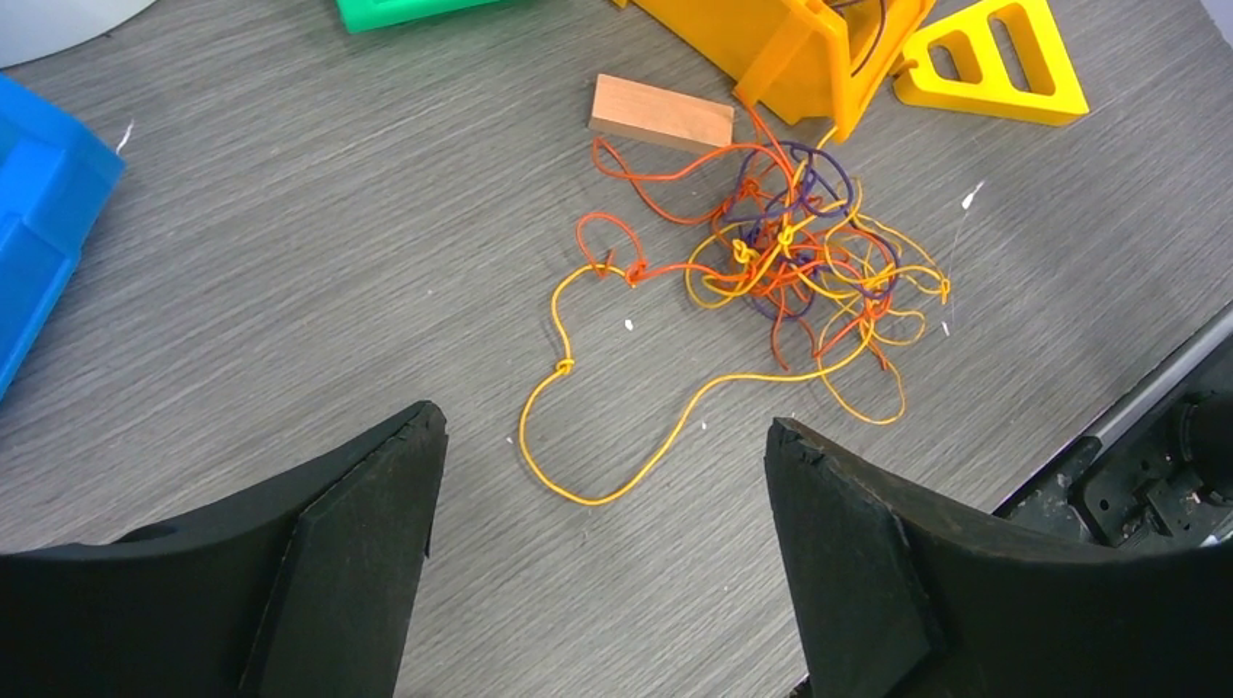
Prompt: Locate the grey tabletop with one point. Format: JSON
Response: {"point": [218, 291]}

